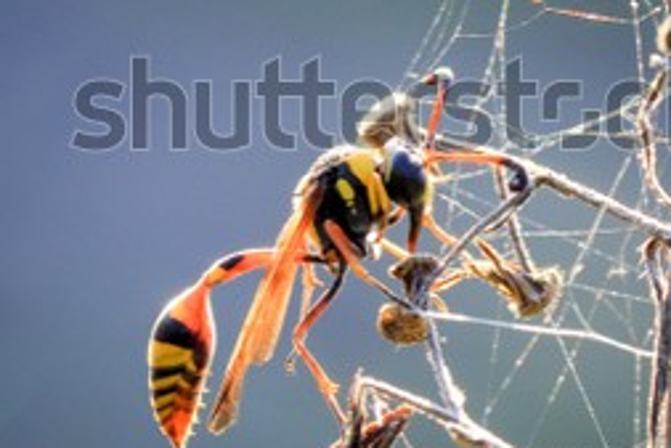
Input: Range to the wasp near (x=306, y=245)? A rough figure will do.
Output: It's 16 cm away.
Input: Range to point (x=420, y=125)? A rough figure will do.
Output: It's 16 cm away.
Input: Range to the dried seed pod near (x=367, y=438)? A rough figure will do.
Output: It's 14 cm away.
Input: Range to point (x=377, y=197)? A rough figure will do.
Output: It's 15 cm away.
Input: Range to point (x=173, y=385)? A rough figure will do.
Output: It's 16 cm away.
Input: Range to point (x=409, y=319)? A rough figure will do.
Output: It's 14 cm away.
